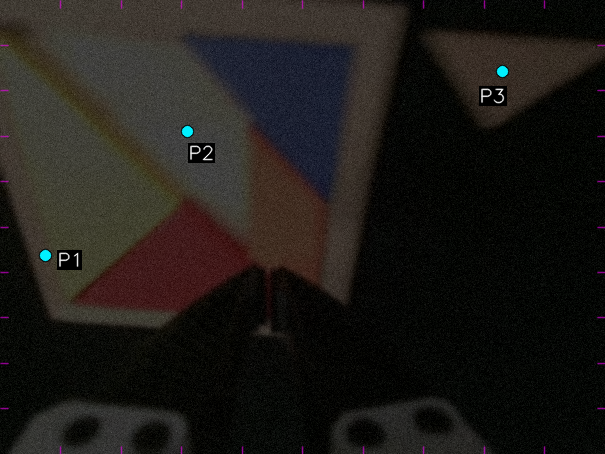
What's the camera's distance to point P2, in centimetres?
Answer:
Around 13.9 cm
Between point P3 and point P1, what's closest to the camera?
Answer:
Point P3
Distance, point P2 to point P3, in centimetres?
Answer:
Around 9.6 cm
